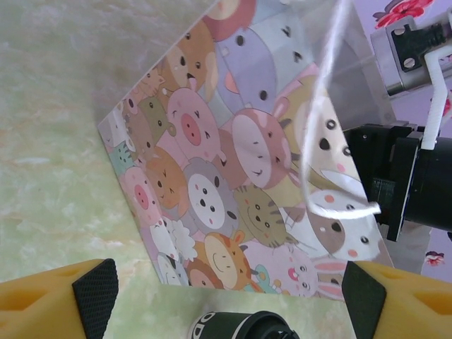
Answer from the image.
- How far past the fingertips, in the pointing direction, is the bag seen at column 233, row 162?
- about 0.102 meters
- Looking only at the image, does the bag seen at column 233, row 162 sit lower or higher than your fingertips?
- higher
